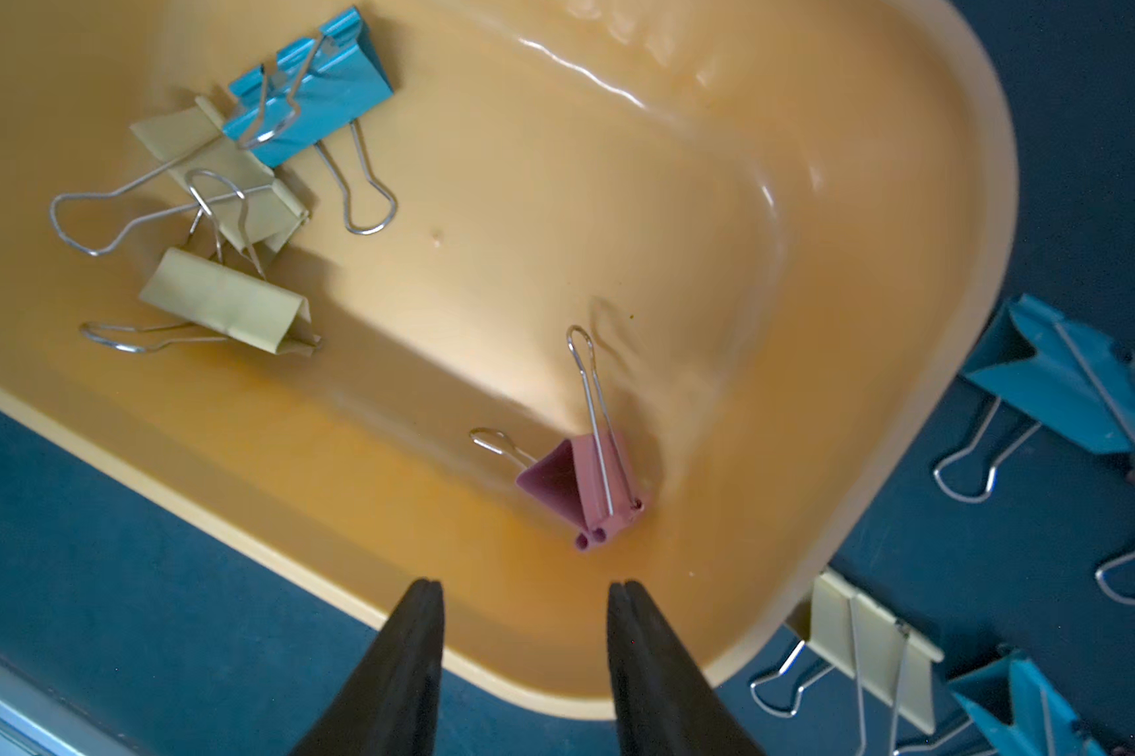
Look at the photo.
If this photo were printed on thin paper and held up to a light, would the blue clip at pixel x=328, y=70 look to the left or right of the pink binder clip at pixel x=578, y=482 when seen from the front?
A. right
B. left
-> B
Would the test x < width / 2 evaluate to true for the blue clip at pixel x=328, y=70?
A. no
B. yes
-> B
